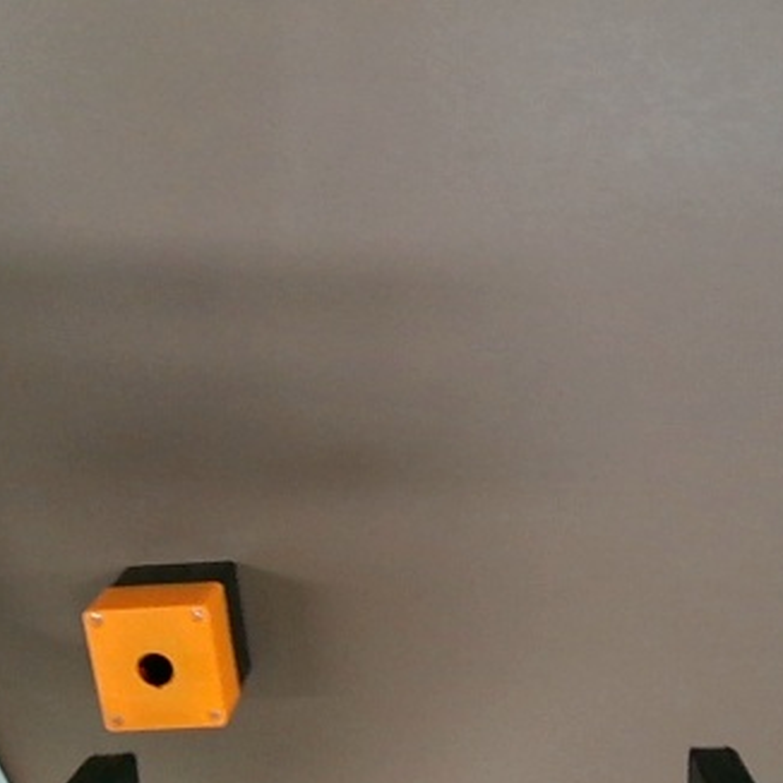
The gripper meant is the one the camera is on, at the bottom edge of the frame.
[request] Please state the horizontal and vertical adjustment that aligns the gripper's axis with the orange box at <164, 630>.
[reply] Left by 16.3 centimeters and down by 9.9 centimeters
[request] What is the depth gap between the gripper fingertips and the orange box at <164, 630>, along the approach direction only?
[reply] ~35.5 centimeters
